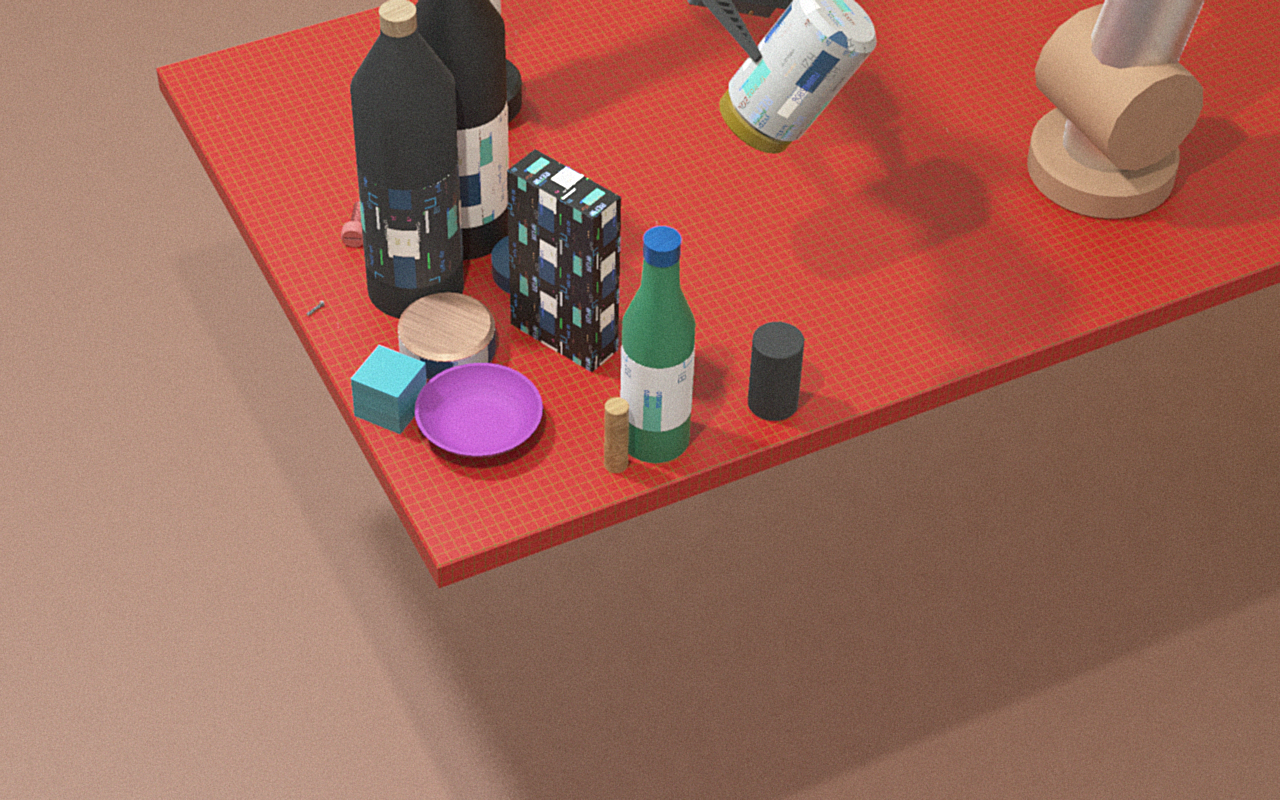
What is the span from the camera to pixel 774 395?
200.5cm

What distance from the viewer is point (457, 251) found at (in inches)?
81.98

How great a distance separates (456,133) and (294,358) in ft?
4.108

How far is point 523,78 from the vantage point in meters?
2.346

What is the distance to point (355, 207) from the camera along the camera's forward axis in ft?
7.166

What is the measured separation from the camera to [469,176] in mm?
2089

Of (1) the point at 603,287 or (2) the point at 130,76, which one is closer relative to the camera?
(1) the point at 603,287

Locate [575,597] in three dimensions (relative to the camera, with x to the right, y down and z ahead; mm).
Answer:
(-80, 246, 2924)

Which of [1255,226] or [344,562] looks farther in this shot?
[344,562]

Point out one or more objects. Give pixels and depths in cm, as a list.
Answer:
- can [447,332]: 204.7 cm
- bowl [478,409]: 202.6 cm

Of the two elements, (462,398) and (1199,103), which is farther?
(1199,103)

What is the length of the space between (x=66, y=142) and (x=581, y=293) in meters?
1.724

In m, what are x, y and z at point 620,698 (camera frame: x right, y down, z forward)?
(-0.023, 0.359, 2.819)

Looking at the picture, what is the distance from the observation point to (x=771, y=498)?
9.988 ft

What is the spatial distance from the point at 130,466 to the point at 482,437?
1181 millimetres

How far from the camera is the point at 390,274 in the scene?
6.788 feet

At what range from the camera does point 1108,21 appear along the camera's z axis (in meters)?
2.129

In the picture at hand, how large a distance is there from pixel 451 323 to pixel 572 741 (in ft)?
2.836
